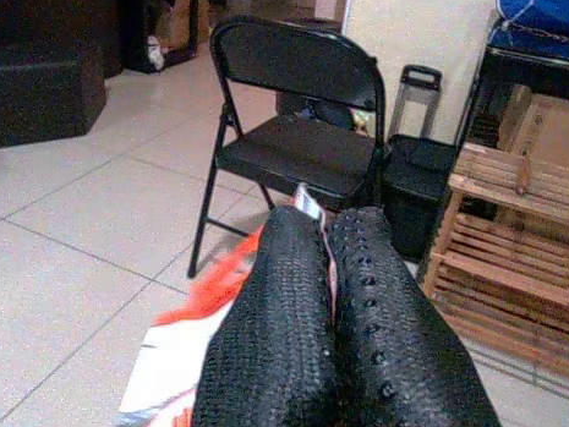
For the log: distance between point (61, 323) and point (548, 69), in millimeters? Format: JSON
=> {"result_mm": 1164}
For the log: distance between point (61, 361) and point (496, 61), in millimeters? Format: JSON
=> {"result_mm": 1094}
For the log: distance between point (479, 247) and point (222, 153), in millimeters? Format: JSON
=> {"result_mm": 606}
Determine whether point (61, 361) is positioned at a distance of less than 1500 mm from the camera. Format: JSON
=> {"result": true}
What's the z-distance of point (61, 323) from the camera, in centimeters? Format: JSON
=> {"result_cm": 109.9}
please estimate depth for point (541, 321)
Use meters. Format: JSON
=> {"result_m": 1.177}
